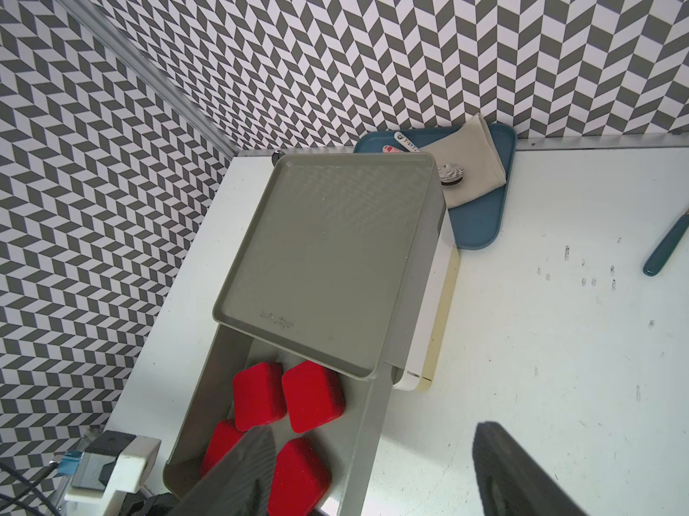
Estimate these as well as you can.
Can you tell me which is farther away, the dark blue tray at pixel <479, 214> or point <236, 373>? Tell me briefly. The dark blue tray at pixel <479, 214> is deeper.
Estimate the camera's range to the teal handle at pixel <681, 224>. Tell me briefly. I'd estimate 334 millimeters.
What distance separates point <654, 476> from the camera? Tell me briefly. It's 270 millimeters away.
